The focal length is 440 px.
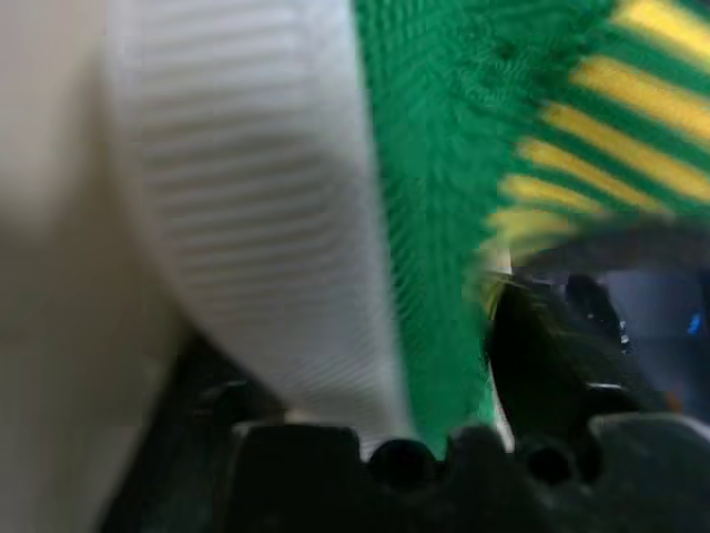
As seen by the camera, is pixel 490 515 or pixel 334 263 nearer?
pixel 490 515

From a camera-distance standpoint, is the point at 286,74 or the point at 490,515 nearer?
the point at 490,515

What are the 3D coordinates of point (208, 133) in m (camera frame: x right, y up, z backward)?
(-0.023, 0.022, -0.072)

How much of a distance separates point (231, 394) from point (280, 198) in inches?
1.39

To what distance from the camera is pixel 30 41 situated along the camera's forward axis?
2.63 inches

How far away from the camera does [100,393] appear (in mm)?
80

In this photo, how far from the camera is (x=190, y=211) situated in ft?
0.25

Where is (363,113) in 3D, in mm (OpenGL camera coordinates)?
(2, 25, -71)

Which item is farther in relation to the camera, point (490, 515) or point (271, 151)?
point (271, 151)

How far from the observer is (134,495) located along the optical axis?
64 mm

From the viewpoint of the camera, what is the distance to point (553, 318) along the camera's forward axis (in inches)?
2.93

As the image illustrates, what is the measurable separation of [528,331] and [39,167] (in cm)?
8.5

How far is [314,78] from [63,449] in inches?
3.01

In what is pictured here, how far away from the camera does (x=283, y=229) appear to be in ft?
0.25

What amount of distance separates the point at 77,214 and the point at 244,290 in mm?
31

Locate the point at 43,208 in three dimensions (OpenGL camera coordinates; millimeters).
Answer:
(-49, 9, -70)

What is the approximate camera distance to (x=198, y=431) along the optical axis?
2.80 inches

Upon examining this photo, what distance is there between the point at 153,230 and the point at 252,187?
2.2cm

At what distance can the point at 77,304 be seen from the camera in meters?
0.07

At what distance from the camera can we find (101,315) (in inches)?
3.13
